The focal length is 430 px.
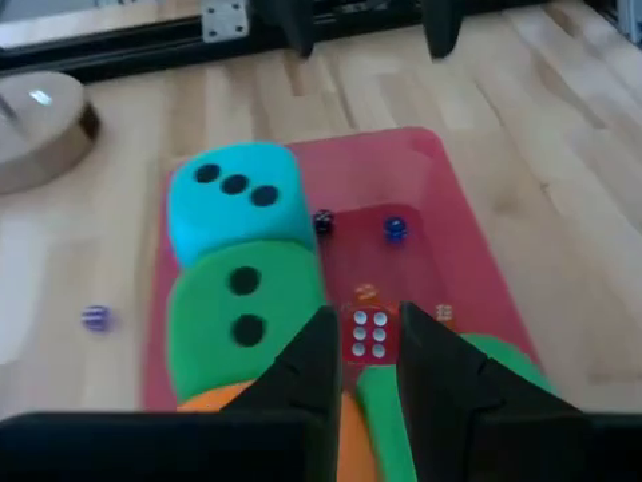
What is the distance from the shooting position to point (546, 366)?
0.847ft

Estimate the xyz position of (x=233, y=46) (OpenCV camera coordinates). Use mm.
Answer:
(-97, -216, 483)

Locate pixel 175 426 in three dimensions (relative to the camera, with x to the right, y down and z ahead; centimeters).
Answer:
(-1.2, 1.5, 3.5)

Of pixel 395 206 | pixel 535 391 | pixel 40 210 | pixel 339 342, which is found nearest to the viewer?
pixel 535 391

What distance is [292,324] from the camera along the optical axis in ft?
0.659

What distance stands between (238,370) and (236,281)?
46 mm

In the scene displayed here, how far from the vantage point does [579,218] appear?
0.320 m

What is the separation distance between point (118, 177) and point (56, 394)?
7.60 inches

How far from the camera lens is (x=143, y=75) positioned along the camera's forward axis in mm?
485

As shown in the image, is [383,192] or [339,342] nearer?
[339,342]

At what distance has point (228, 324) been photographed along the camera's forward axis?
203 mm

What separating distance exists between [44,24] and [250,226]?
52.8 centimetres

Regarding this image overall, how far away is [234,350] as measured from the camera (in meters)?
0.195

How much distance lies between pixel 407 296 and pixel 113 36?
0.458m

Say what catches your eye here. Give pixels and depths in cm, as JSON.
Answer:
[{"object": "tiny pink die", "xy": [365, 332], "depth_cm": 9.9}]

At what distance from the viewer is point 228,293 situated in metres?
0.213

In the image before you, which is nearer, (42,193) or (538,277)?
(538,277)

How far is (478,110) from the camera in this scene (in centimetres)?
40.3
